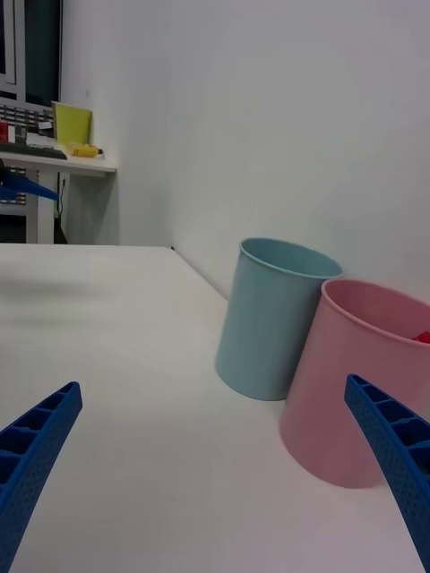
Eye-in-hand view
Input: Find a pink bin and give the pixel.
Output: [328, 406]
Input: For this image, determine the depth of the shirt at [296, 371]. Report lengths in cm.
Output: Not in frame.
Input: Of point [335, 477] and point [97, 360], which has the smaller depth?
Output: Point [335, 477].
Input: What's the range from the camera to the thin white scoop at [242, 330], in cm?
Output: No thin white scoop in view.
